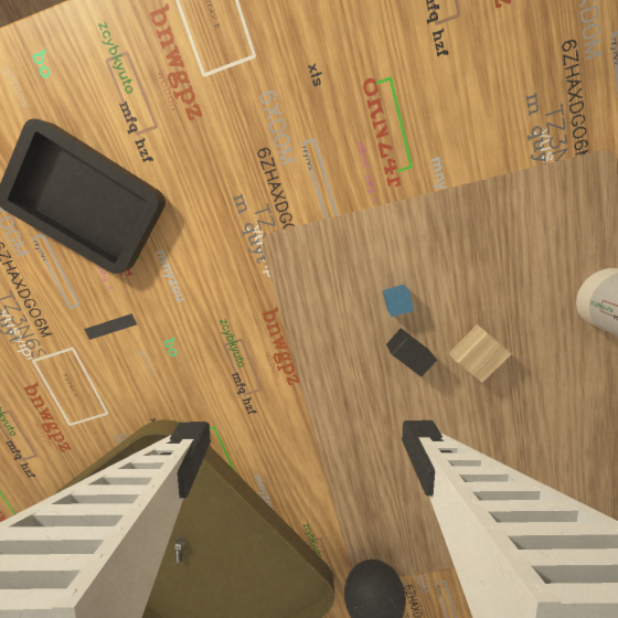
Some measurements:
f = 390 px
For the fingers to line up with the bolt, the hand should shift 121 millimeters to the left.
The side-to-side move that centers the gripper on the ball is 60 millimeters to the right.
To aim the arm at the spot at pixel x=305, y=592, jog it 1 millimeter to the left and 312 millimeters down.
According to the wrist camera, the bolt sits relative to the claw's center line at 245 millimeters down.
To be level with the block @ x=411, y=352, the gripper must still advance 181 millimeters.
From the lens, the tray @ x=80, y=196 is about 288 millimeters away.
